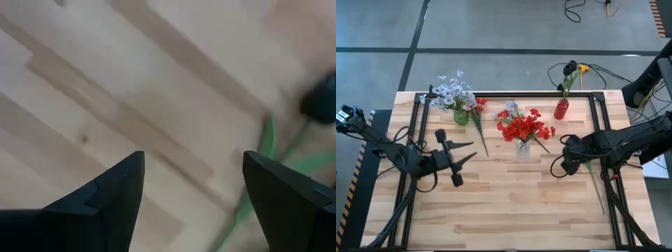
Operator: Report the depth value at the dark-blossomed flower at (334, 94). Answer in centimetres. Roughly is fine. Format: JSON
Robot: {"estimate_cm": 16}
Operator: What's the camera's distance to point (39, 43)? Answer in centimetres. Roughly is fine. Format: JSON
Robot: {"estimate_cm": 19}
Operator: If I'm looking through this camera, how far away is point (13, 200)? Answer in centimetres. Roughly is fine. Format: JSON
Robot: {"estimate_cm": 22}
